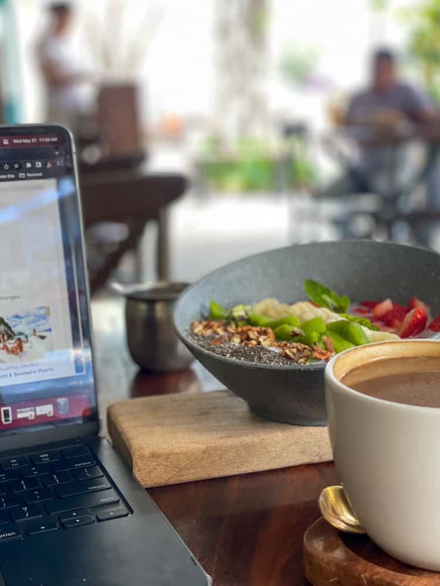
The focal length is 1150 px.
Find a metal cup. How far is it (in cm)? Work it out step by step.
Location: (155, 329)
Endpoints: (150, 286), (162, 371)
Size in pixels = sqrt((162 - 150)^2 + (371 - 286)^2) = 86 px
Actual size ≈ 6.3 cm
Depth = focal length * actual size / size in pixels = 1150 * 6.3 / 86 = 84.2 cm
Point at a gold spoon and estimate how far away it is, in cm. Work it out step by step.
Location: (338, 510)
Endpoints: (323, 490), (358, 533)
Size in pixels = sqrt((358 - 323)^2 + (533 - 490)^2) = 55 px
Actual size ≈ 2.8 cm
Depth = focal length * actual size / size in pixels = 1150 * 2.8 / 55 = 58.5 cm
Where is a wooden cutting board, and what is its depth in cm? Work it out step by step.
Location: (206, 438)
Endpoints: (109, 431), (329, 445)
Size in pixels = sqrt((329 - 109)^2 + (445 - 431)^2) = 220 px
Actual size ≈ 12.9 cm
Depth = focal length * actual size / size in pixels = 1150 * 12.9 / 220 = 67.4 cm
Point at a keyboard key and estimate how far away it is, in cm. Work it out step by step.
Location: (81, 501)
Endpoints: (46, 508), (118, 496)
Size in pixels = sqrt((118 - 46)^2 + (508 - 496)^2) = 73 px
Actual size ≈ 3.9 cm
Depth = focal length * actual size / size in pixels = 1150 * 3.9 / 73 = 61.4 cm
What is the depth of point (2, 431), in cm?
67.5
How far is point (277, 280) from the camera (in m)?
0.818
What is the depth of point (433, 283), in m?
0.772
